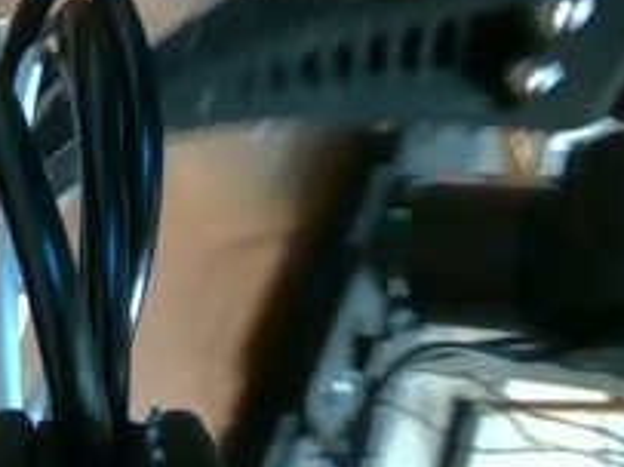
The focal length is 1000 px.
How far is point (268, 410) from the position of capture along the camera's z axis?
1.354 feet

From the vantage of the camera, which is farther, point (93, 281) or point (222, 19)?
point (222, 19)

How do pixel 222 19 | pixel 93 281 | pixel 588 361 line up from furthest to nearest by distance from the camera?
pixel 588 361, pixel 222 19, pixel 93 281

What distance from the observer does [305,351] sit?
16.55 inches

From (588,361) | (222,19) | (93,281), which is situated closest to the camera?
(93,281)

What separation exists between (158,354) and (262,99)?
0.24 metres

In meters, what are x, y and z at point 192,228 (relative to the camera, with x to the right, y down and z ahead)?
(-0.046, -0.002, 0.382)

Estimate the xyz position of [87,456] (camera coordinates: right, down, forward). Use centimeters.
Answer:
(-1.9, 1.8, 8.3)

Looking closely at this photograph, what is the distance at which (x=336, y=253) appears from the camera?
17.54 inches

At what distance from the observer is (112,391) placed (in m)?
0.09

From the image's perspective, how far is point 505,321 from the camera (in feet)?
1.42

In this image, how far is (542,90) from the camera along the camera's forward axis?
15.2 cm

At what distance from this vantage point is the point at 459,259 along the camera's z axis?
0.43 meters

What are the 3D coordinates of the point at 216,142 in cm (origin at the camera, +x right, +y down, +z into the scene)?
(-3.8, -3.6, 39.6)

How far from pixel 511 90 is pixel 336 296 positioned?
0.28 metres

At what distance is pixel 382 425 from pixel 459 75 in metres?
0.33

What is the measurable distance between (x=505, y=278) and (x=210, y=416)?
129 millimetres

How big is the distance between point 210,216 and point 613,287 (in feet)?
0.48

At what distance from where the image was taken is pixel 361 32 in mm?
135

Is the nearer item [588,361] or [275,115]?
[275,115]

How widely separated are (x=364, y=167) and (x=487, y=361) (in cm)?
9.8

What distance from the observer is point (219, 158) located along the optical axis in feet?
1.31
